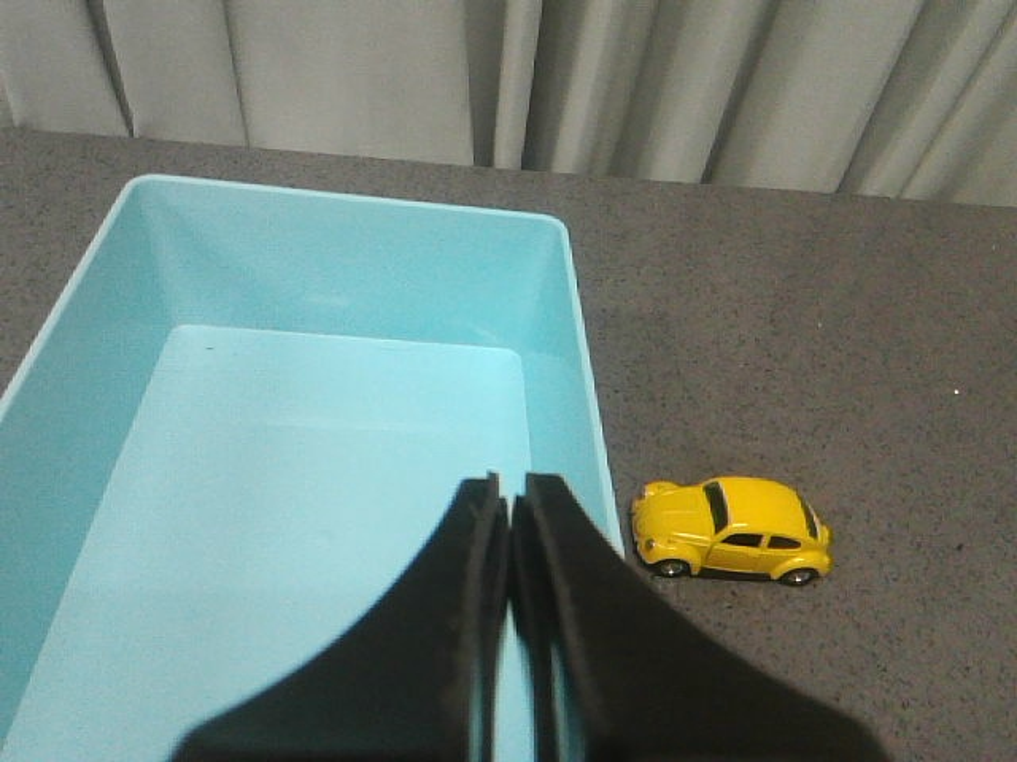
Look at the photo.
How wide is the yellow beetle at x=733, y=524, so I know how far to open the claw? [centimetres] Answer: About 4.9 centimetres
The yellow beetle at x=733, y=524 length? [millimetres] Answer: About 106 millimetres
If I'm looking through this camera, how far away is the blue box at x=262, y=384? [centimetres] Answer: About 45.4 centimetres
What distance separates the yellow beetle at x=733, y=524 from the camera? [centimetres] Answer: About 39.0 centimetres
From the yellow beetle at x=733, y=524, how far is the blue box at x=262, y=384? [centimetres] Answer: About 27.1 centimetres
